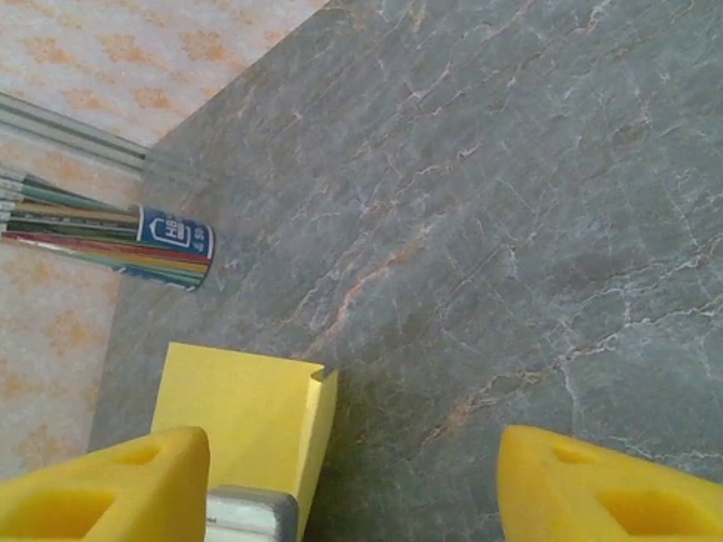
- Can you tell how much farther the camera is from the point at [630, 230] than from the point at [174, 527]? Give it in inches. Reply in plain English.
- With the point at [174, 527] set to zero depth, the point at [630, 230] sits at 6.4 inches.
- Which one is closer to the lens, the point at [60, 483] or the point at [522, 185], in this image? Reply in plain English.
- Comparing the point at [60, 483] with the point at [522, 185], the nearer to the camera is the point at [60, 483].
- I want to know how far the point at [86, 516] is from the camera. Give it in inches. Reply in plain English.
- The image puts the point at [86, 516] at a depth of 2.9 inches.
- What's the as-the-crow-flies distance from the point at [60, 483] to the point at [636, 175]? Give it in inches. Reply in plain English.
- Straight-line distance, the point at [60, 483] to the point at [636, 175]: 9.4 inches.
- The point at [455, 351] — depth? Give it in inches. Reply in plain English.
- The depth of the point at [455, 351] is 11.6 inches.
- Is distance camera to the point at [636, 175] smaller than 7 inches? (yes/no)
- no
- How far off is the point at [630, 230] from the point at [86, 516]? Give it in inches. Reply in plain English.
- As the crow flies, the point at [86, 516] to the point at [630, 230] is 8.9 inches.
